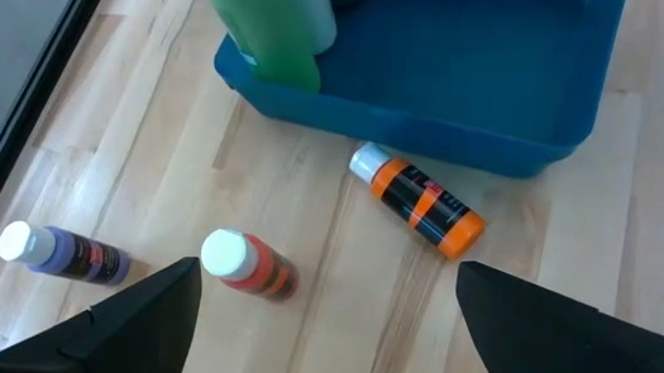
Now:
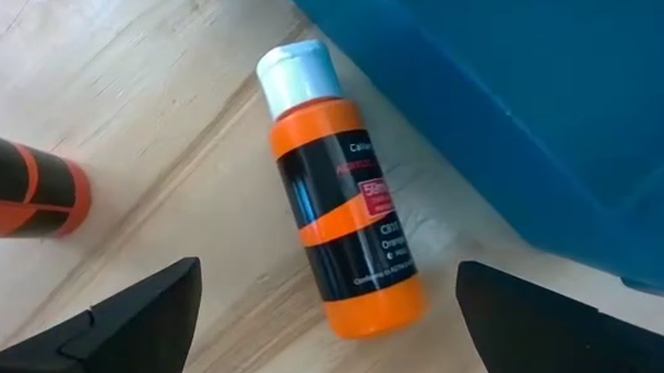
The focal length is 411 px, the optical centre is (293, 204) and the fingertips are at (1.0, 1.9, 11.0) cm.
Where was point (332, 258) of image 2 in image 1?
[428, 221]
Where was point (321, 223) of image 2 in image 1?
[416, 210]
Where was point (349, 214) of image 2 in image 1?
[426, 199]
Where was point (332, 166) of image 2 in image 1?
[406, 185]
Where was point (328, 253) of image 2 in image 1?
[425, 220]
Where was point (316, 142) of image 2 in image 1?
[393, 180]
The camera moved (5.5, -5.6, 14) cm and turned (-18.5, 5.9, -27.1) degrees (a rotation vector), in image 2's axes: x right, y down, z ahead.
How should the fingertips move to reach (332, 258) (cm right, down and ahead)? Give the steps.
Same point in image 1: (428, 221)
Lens distortion: small
Corrected for the turn = (428, 221) rotated by (18.5, -5.9, 27.1) degrees = (394, 142)
Parallax in y = 142 - 258 = -116 px
Pixels from centre = 142 - 204 = -62 px
Depth = (focal length × move down - pixels from centre × move ahead) / parallax = (411 × (-5.6) - (-62) × 14) / (-116) = (-2301.6 - (-868)) / (-116) = -1433.6 / (-116) = 12.4 cm
Right of the camera = (x - centre x) × depth / focal length = (332 - 293) × 12.4 / 411 = 1.2 cm
Down from the camera = (y - centre y) × depth / focal length = (258 - 204) × 12.4 / 411 = 1.6 cm
Offset = (right, down, depth) - fingertips = (1.2, 1.6, 12.4) - (1.0, 1.9, 11.0) = (0.2, -0.3, 1.4) cm
Would closing now pinch that exact spot? maybe
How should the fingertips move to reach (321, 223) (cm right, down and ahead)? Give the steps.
Same point in image 1: (416, 210)
Lens distortion: small
Corrected for the turn = (416, 210) rotated by (18.5, -5.9, 27.1) degrees = (390, 127)
Parallax in y = 127 - 223 = -96 px
Pixels from centre = 127 - 204 = -77 px
Depth = (focal length × move down - pixels from centre × move ahead) / parallax = (411 × (-5.6) - (-77) × 14) / (-96) = (-2301.6 - (-1078)) / (-96) = -1223.6 / (-96) = 12.7 cm
Right of the camera = (x - centre x) × depth / focal length = (321 - 293) × 12.7 / 411 = 0.9 cm
Down from the camera = (y - centre y) × depth / focal length = (223 - 204) × 12.7 / 411 = 0.6 cm
Offset = (right, down, depth) - fingertips = (0.9, 0.6, 12.7) - (1.0, 1.9, 11.0) = (-0.1, -1.3, 1.7) cm
Would closing now pinch that exact spot? no
